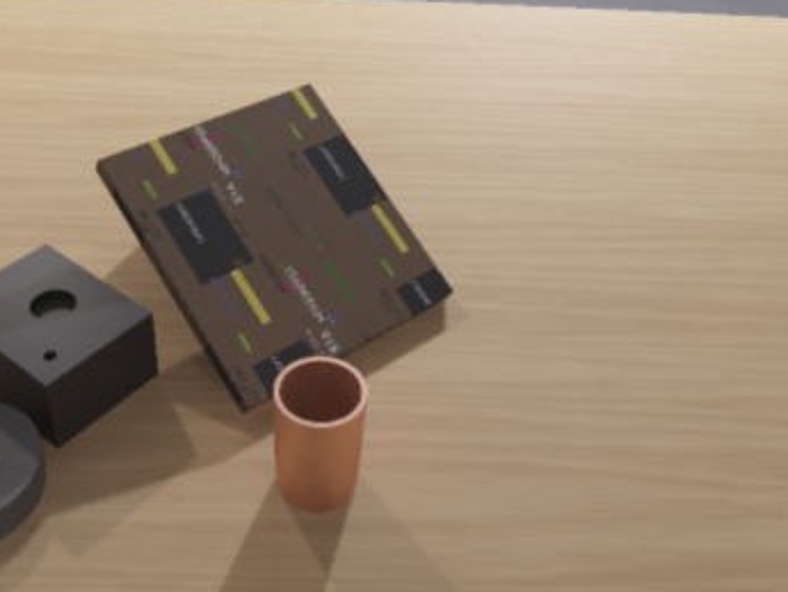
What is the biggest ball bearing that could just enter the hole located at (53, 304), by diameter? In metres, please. 0.023 m
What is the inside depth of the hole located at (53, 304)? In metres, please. 0.007 m
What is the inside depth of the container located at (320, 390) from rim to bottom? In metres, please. 0.058 m
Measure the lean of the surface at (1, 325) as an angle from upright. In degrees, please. 90°
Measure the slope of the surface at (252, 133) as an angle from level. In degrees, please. 28°
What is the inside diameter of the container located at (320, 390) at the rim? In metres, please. 0.036 m
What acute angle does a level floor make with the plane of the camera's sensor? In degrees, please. 48°
